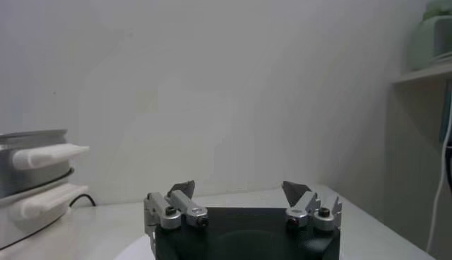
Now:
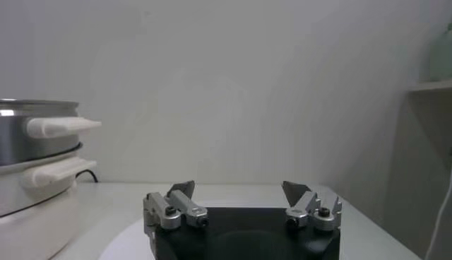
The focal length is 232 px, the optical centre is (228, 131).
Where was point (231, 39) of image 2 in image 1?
[214, 50]
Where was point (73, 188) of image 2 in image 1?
[68, 215]
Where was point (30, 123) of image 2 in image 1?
[16, 156]
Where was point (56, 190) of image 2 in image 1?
[49, 219]
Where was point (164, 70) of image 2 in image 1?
[151, 87]
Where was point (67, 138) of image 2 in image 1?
[56, 165]
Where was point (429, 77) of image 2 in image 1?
[411, 68]
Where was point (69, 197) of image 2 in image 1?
[64, 225]
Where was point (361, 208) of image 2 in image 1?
[361, 203]
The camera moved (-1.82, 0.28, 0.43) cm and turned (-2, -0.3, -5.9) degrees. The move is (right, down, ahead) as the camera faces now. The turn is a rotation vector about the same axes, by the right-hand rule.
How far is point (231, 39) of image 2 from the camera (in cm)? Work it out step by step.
Same point in image 1: (214, 50)
Lens distortion: small
With the camera's turn undone = (214, 50) rotated by (2, 0.3, 5.9) degrees = (224, 40)
Disparity in x = 224 - 231 = -7 px, too small to triangulate
Depth: about 61.1 cm
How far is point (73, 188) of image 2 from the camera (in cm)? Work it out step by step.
Same point in image 1: (68, 215)
Lens distortion: small
With the camera's turn undone = (68, 215) rotated by (2, 0.3, 5.9) degrees = (64, 189)
Disparity in x = 64 - 73 = -9 px, too small to triangulate
Depth: about 36.0 cm
